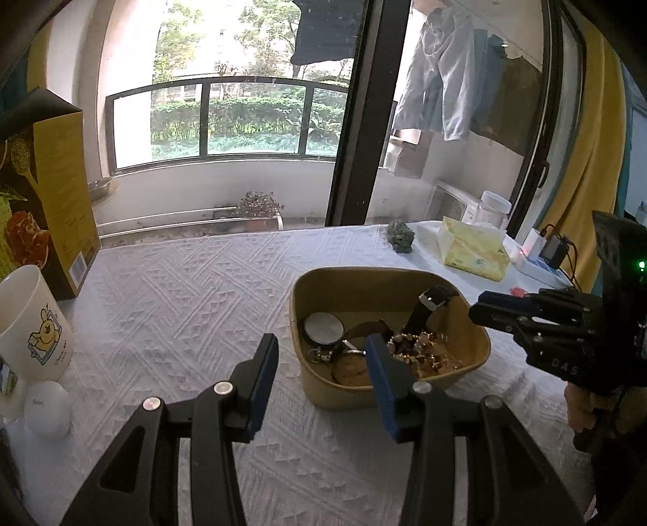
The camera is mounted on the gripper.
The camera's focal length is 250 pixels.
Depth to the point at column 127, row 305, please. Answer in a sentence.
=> In this image, the depth of the point at column 127, row 305 is roughly 20.8 centimetres.
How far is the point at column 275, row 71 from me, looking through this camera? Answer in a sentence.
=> The point at column 275, row 71 lies at roughly 129.2 centimetres from the camera.
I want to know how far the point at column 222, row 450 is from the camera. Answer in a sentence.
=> In camera coordinates, the point at column 222, row 450 has a depth of 5.2 centimetres.
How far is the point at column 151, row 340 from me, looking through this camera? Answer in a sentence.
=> In camera coordinates, the point at column 151, row 340 has a depth of 18.6 centimetres.
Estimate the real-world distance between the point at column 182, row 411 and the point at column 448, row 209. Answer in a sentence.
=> A string stretched from the point at column 182, row 411 to the point at column 448, row 209 would measure 240.5 centimetres.
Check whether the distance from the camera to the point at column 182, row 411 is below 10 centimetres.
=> Yes.
